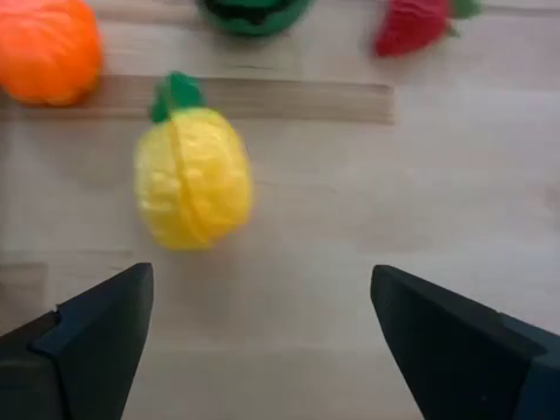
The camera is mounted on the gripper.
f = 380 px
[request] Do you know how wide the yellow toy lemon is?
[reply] 46mm
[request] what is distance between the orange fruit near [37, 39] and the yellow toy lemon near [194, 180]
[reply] 87mm
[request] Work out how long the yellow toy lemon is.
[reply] 79mm
